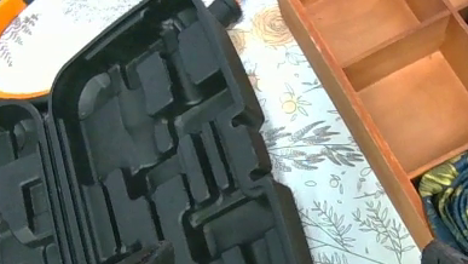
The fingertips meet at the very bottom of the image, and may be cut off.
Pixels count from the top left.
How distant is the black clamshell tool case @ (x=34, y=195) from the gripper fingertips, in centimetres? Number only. 26.1
